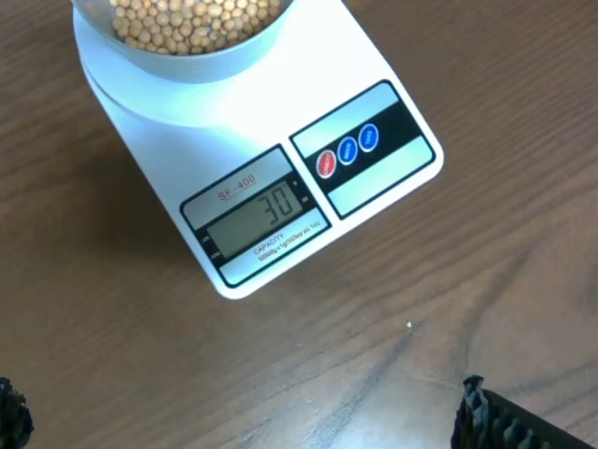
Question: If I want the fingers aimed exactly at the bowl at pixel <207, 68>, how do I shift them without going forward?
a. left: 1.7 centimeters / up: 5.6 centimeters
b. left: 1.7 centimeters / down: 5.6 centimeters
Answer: a

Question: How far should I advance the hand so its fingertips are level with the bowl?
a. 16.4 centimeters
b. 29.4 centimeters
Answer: a

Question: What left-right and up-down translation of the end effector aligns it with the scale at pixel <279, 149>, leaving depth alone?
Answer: right: 2.0 centimeters / up: 1.2 centimeters

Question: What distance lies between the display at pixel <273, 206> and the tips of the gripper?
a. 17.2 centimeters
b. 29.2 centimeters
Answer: a

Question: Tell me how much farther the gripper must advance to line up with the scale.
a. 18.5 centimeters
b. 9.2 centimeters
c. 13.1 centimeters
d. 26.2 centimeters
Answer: a

